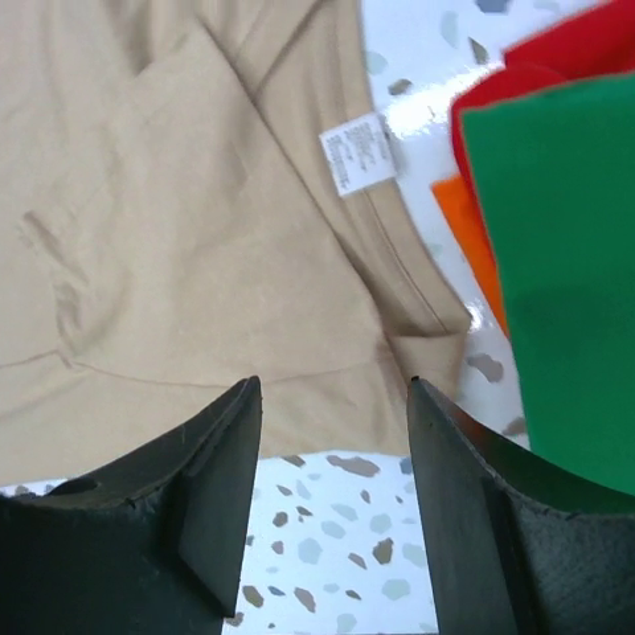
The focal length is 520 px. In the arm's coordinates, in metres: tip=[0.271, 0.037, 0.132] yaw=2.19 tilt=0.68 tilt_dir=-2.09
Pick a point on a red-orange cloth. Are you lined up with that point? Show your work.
Red-orange cloth: at (622, 36)
Spot straight below the gripper: (413, 299)
Offset right in the picture ≈ 0.075 m
Offset up in the picture ≈ 0.106 m
Picture right, in the arm's axes = (cos(yaw), sin(yaw)) = (cos(2.19), sin(2.19)) = (-0.580, 0.814)
Picture up, in the arm's axes = (-sin(yaw), cos(yaw)) = (-0.814, -0.580)
Move = offset right * picture right + offset up * picture up = 0.075 * (-0.580, 0.814) + 0.106 * (-0.814, -0.580) = (-0.130, 0.000) m
Goal = tip + move = (0.271, 0.037) + (-0.130, 0.000) = (0.141, 0.037) m
Length of the move = sqrt((-0.130)^2 + 0.000^2) = 0.130 m
Lined up (within 0.02 m)? 0.130 >= 0.02, so no
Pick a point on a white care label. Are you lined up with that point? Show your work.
White care label: at (357, 151)
Spot straight below the gripper: (413, 299)
Offset right in the picture ≈ -0.029 m
Offset up in the picture ≈ 0.071 m
Picture right, in the arm's axes = (cos(yaw), sin(yaw)) = (cos(2.19), sin(2.19)) = (-0.580, 0.814)
Picture up, in the arm's axes = (-sin(yaw), cos(yaw)) = (-0.814, -0.580)
Move = offset right * picture right + offset up * picture up = -0.029 * (-0.580, 0.814) + 0.071 * (-0.814, -0.580) = (-0.041, -0.065) m
Goal = tip + move = (0.271, 0.037) + (-0.041, -0.065) = (0.230, -0.028) m
Length of the move = sqrt((-0.041)^2 + (-0.065)^2) = 0.077 m
Lined up (within 0.02 m)? 0.077 >= 0.02, so no
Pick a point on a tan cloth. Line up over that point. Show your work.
Tan cloth: at (134, 238)
Spot straight below the gripper: (413, 299)
Offset right in the picture ≈ -0.163 m
Offset up in the picture ≈ 0.026 m
Picture right, in the arm's axes = (cos(yaw), sin(yaw)) = (cos(2.19), sin(2.19)) = (-0.580, 0.814)
Picture up, in the arm's axes = (-sin(yaw), cos(yaw)) = (-0.814, -0.580)
Move = offset right * picture right + offset up * picture up = -0.163 * (-0.580, 0.814) + 0.026 * (-0.814, -0.580) = (0.073, -0.148) m
Goal = tip + move = (0.271, 0.037) + (0.073, -0.148) = (0.344, -0.111) m
Length of the move = sqrt(0.073^2 + (-0.148)^2) = 0.165 m
Lined up before moving (within 0.02 m)? 0.165 >= 0.02, so no
